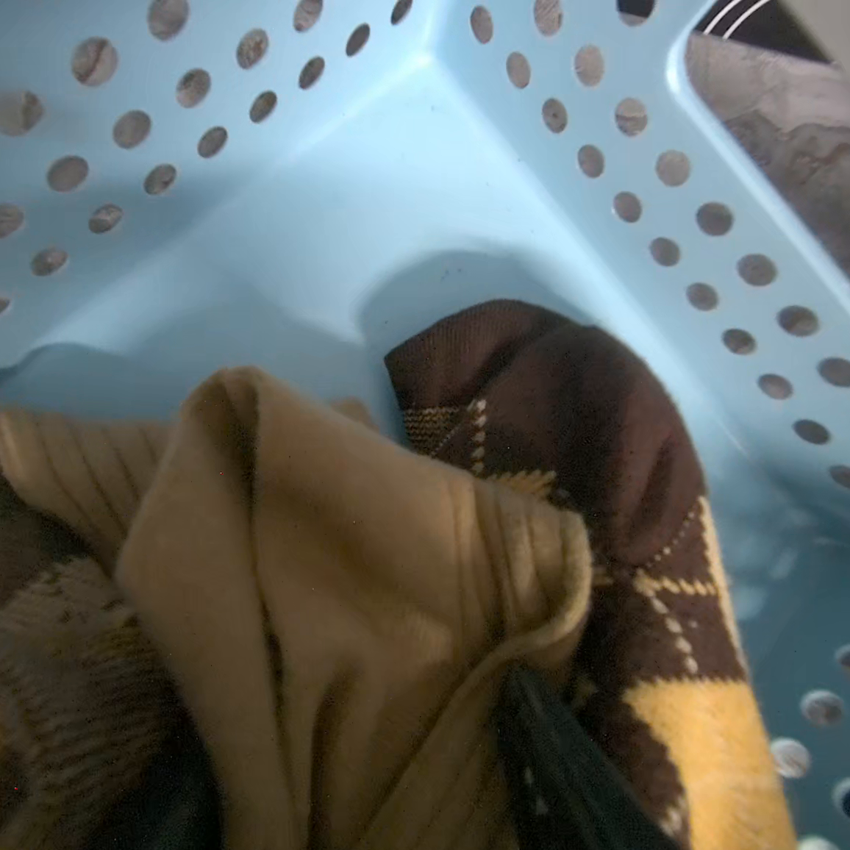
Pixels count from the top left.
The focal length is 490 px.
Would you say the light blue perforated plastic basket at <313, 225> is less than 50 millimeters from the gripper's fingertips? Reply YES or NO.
NO
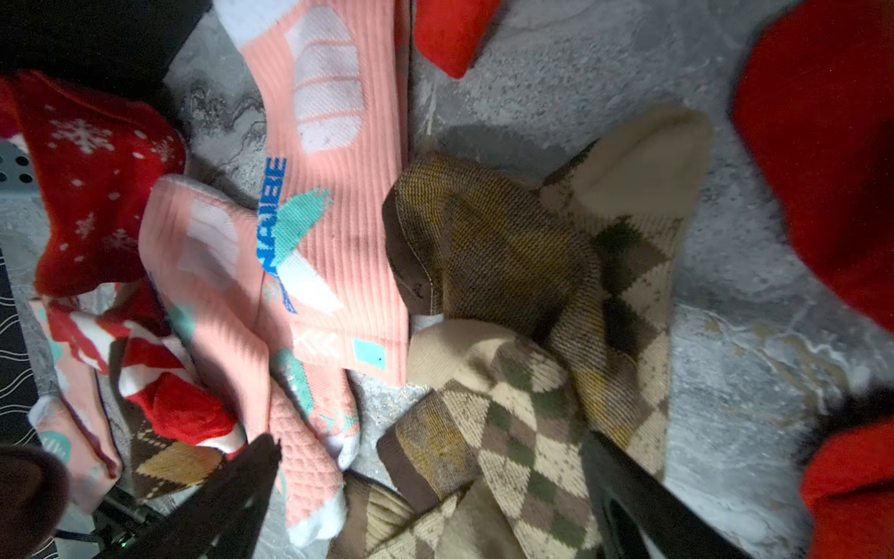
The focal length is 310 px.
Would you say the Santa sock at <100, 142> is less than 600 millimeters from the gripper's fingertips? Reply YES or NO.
YES
